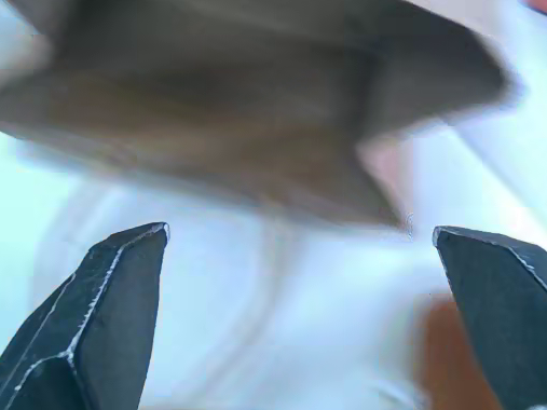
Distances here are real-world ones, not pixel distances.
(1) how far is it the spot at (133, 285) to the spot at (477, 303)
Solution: 6.7 cm
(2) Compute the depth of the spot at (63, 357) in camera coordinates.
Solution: 5.7 cm
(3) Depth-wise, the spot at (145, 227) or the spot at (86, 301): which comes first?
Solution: the spot at (86, 301)
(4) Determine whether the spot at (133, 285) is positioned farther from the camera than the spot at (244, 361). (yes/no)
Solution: no
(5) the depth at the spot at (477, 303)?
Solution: 8.5 cm
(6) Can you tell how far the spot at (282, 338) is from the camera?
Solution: 16.9 cm
